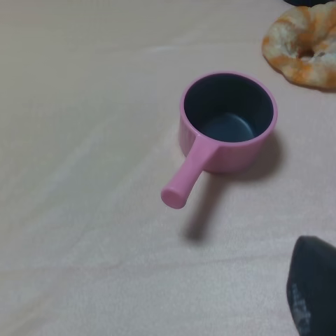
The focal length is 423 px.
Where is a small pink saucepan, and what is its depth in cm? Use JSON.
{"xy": [229, 122], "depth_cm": 44.1}
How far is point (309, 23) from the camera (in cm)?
46.3
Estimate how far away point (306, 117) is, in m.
0.45
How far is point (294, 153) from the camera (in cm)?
42.4
